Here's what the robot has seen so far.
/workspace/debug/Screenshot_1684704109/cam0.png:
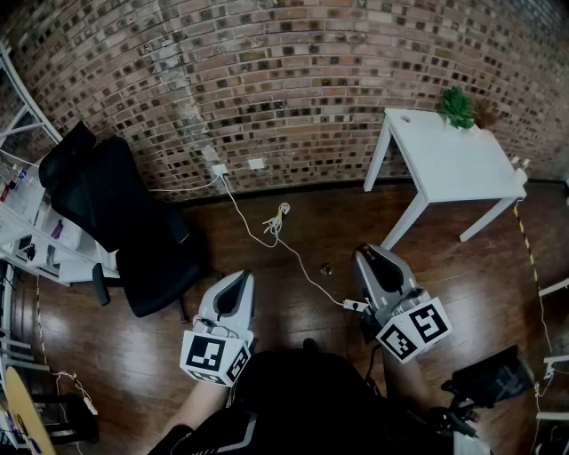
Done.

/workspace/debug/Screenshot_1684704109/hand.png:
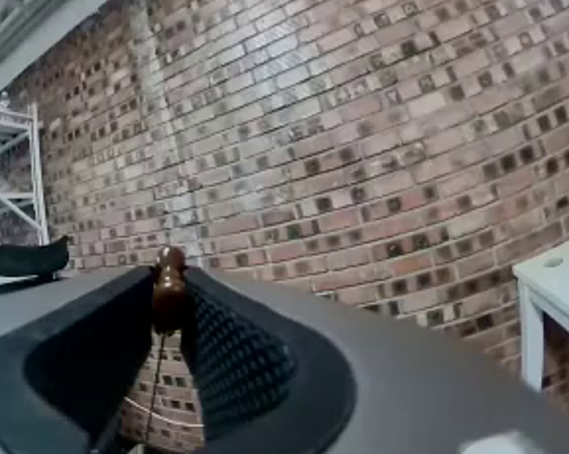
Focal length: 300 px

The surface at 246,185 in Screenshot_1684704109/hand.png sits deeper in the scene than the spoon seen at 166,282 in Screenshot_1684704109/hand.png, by 92.4 centimeters.
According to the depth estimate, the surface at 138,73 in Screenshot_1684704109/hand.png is 105.1 centimeters from the camera.
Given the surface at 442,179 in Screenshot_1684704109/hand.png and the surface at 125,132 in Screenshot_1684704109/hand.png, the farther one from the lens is the surface at 125,132 in Screenshot_1684704109/hand.png.
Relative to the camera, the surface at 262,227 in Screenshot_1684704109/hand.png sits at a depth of 103.8 centimeters.
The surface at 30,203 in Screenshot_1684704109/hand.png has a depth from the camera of 127.5 centimeters.
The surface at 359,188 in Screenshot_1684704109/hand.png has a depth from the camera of 95.3 centimeters.
